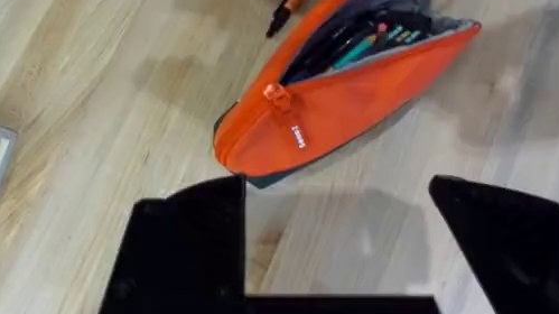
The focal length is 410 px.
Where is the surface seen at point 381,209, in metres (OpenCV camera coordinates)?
(0.089, 0.046, 0.369)

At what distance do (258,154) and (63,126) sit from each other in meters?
0.208

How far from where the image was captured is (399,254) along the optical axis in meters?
0.361

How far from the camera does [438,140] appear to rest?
0.380 meters

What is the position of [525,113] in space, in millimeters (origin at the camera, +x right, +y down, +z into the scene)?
(220, -39, 384)

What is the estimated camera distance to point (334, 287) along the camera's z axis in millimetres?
356

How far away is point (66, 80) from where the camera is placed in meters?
0.396

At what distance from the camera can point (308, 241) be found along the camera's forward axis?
36.4 cm

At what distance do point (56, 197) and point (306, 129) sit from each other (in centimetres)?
24.6

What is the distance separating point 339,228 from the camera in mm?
366

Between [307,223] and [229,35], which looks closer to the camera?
[307,223]

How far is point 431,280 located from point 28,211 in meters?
0.370

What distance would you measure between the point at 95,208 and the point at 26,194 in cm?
7.2

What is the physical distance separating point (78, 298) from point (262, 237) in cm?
17.4

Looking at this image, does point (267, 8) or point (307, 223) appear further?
point (267, 8)

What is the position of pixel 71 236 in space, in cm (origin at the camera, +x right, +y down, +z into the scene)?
(-19.4, 7.3, 36.6)

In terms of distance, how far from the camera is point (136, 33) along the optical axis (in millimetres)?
405

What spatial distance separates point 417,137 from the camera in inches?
14.99

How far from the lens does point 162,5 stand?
0.410 meters

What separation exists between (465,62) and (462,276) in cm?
19.3

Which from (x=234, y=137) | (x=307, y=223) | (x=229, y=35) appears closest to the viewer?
(x=234, y=137)

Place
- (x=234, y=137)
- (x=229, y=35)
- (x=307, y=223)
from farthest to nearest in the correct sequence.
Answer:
(x=229, y=35) → (x=307, y=223) → (x=234, y=137)

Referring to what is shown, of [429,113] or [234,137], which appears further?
[429,113]
